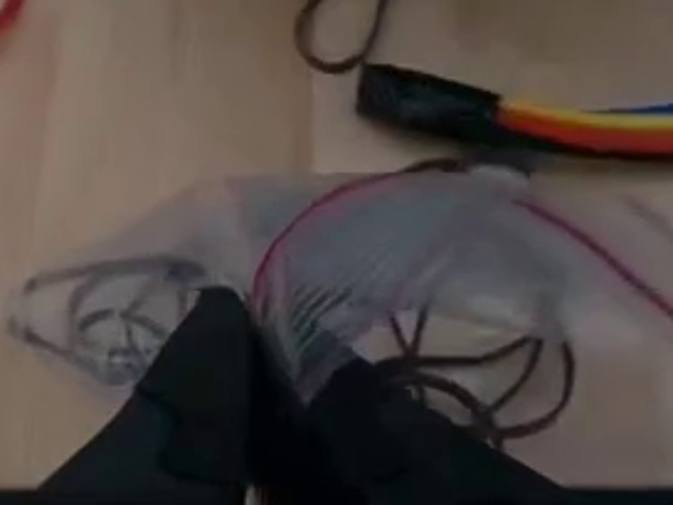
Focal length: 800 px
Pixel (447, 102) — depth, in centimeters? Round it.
roughly 23 centimetres
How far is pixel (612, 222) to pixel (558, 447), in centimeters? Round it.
roughly 6 centimetres
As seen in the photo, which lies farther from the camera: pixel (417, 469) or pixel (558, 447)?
pixel (558, 447)
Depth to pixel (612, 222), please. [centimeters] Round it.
roughly 23 centimetres
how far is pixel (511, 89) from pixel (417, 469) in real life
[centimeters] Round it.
roughly 20 centimetres
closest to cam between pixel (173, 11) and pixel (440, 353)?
pixel (440, 353)
